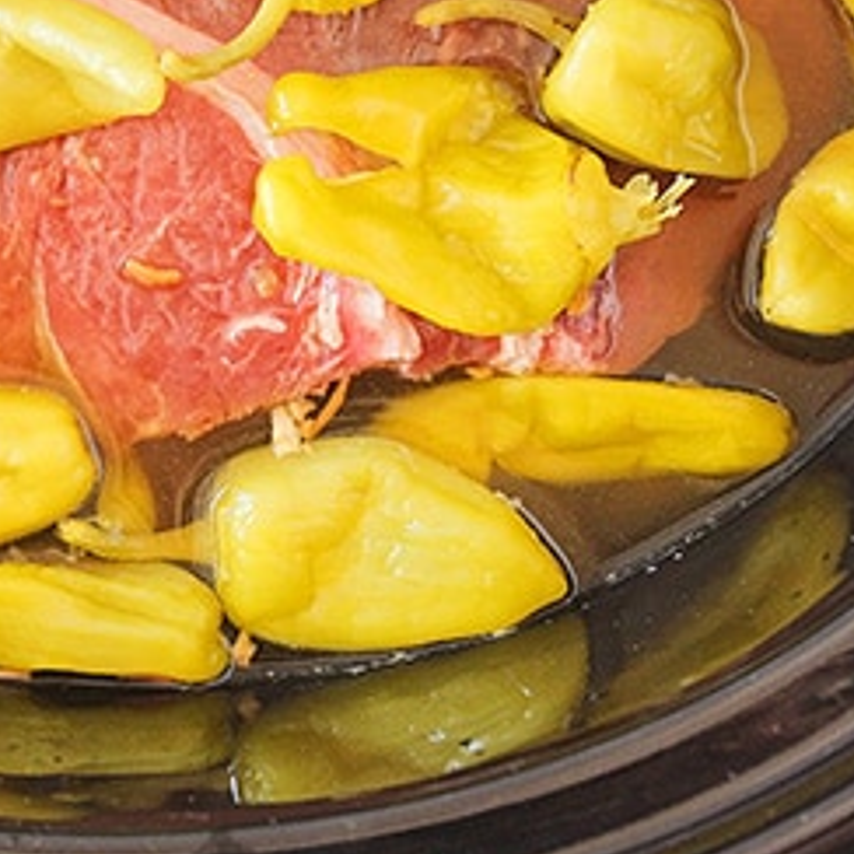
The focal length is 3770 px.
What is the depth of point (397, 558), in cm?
52.3
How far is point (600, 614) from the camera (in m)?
0.533
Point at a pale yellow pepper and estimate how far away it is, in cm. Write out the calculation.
Location: (355, 547)
Edge pixels: (68, 526), (565, 568)
Span in pixels = sqrt((565 - 68)**2 + (568 - 526)**2) = 499 px
Physical span ~ 6.9 cm
Depth = focal length * physical span / span in pixels = 3770 * 6.9 / 499 = 52.1 cm
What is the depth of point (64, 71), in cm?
52.4
